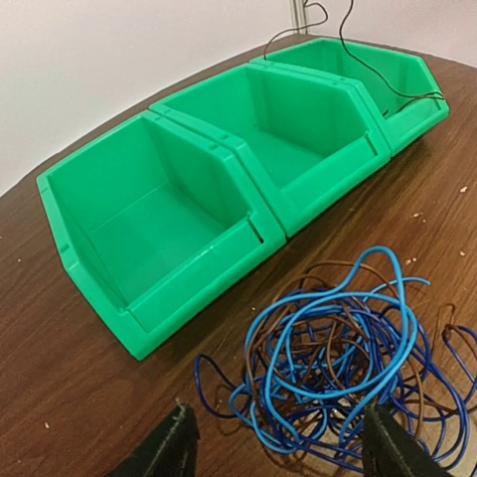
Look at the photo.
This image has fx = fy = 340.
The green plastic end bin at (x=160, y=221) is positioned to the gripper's left.
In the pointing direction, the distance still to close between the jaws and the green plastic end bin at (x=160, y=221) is 0.21m.
